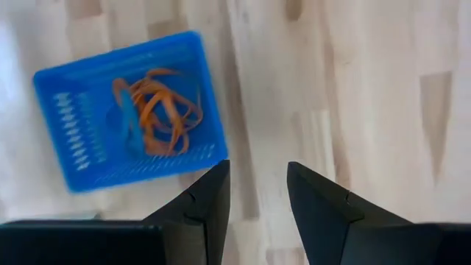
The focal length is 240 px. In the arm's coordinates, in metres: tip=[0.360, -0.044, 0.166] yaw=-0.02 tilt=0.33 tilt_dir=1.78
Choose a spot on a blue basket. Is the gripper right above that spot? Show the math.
Blue basket: pixel (100, 165)
Spot straight below the gripper: (258, 148)
Offset right in the picture ~ -0.164 m
Offset up in the picture ~ -0.017 m
Picture right, in the arm's axes = (cos(yaw), sin(yaw)) = (cos(-0.02), sin(-0.02)) = (1.000, -0.020)
Picture up, in the arm's axes = (-sin(yaw), cos(yaw)) = (0.020, 1.000)
Move = offset right * picture right + offset up * picture up = -0.164 * (1.000, -0.020) + (-0.017) * (0.020, 1.000) = (-0.164, -0.014) m
Target = tip + move = (0.360, -0.044) + (-0.164, -0.014) = (0.196, -0.058) m
Length of the move = sqrt((-0.164)**2 + (-0.014)**2) = 0.165 m
Lined up (within 0.02 m)? 0.165 >= 0.02, so no
